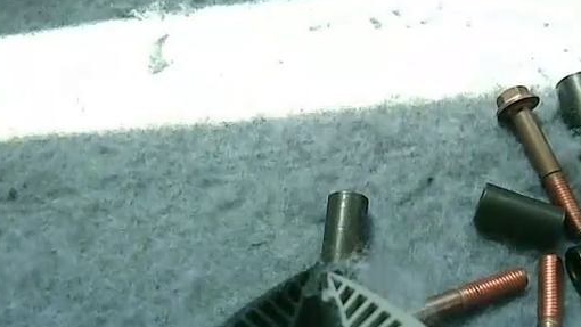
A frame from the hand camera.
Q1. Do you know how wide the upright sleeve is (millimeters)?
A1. The real width of the upright sleeve is roughly 18 millimeters.

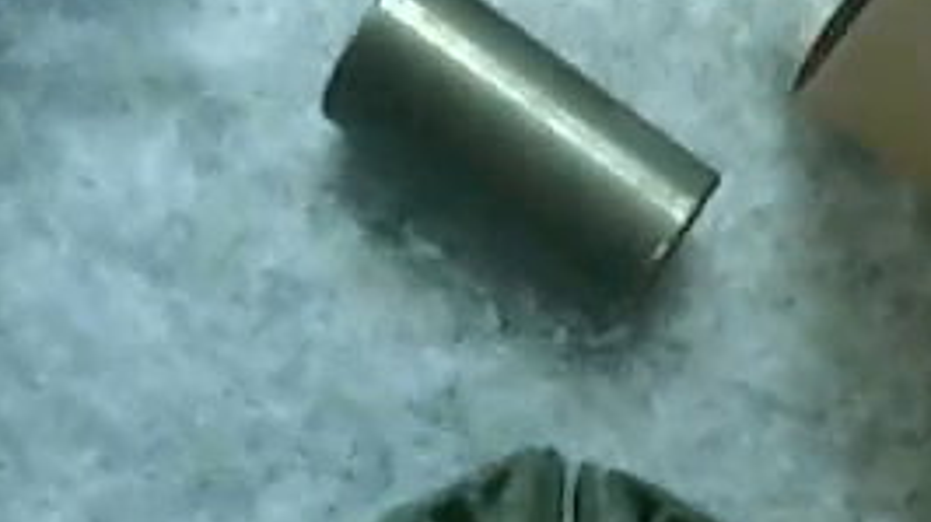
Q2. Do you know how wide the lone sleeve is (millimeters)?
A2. The real width of the lone sleeve is roughly 16 millimeters.

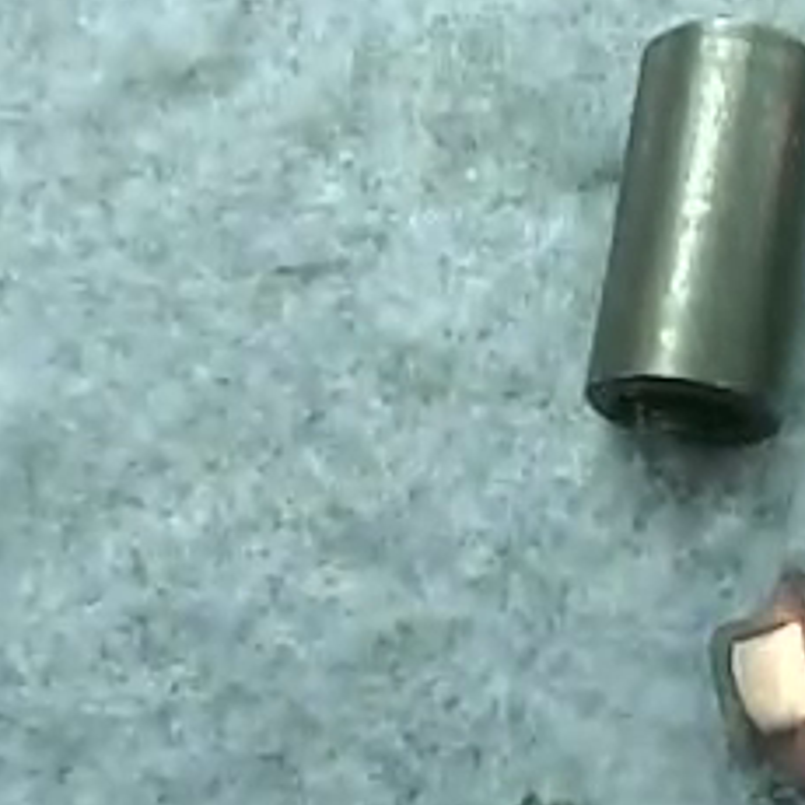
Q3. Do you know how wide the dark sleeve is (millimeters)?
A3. The real width of the dark sleeve is roughly 17 millimeters.

